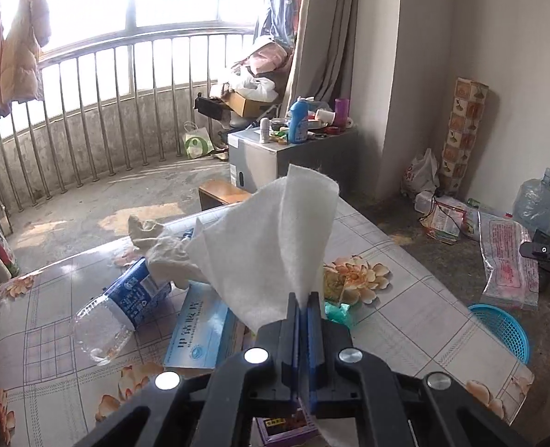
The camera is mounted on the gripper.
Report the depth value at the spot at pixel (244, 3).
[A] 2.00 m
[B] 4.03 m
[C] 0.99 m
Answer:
A
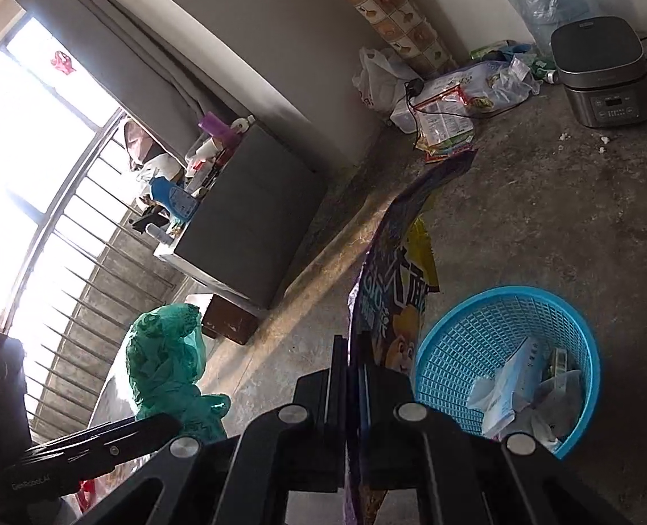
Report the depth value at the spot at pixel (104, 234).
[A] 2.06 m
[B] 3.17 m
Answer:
A
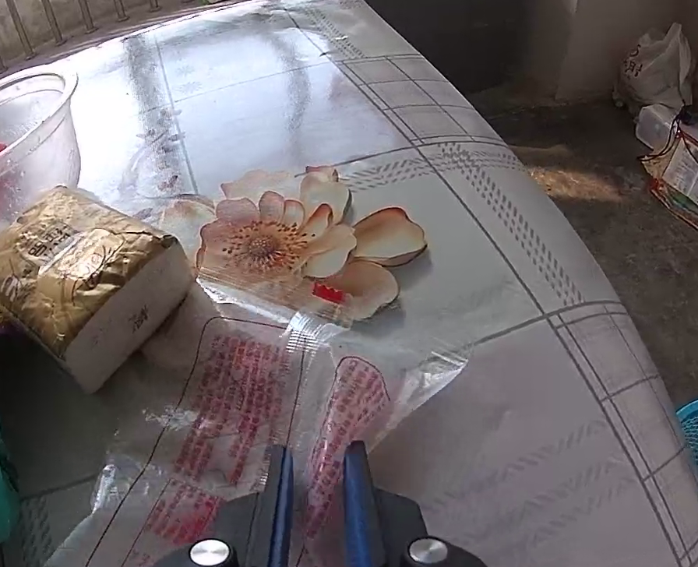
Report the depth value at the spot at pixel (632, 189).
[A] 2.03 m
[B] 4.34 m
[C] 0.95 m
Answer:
C
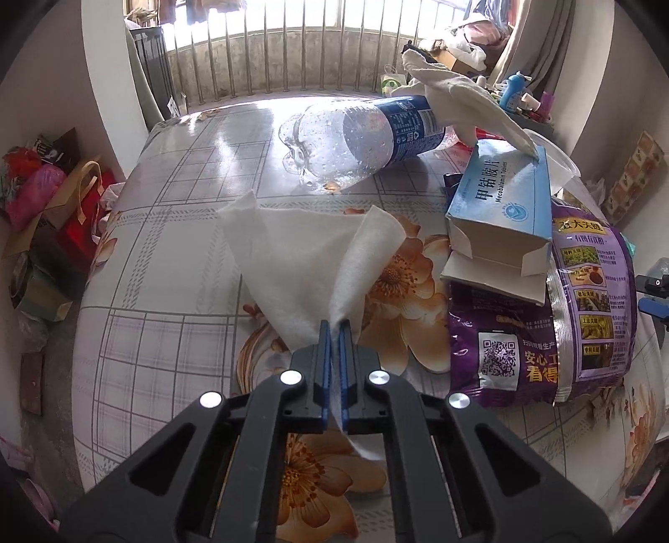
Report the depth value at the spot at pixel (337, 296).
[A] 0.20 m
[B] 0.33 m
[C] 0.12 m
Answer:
C
